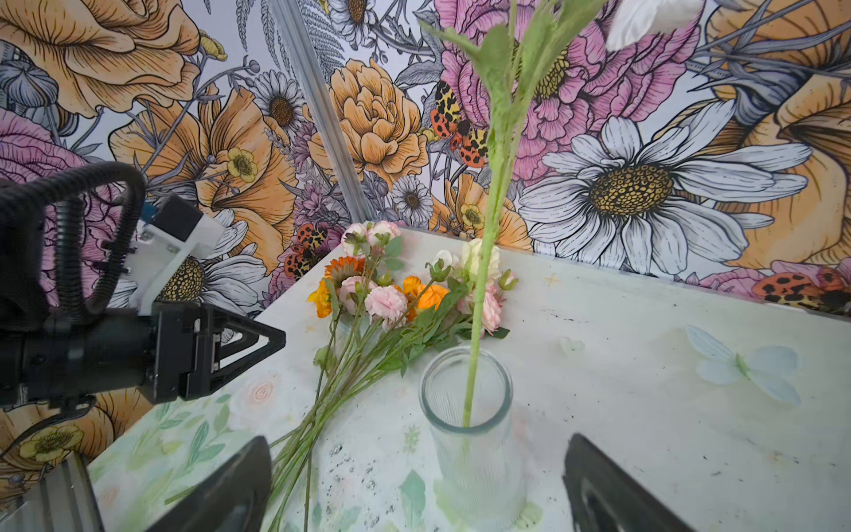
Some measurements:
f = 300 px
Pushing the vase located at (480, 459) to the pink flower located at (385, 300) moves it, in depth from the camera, farther
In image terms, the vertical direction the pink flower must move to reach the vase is down.
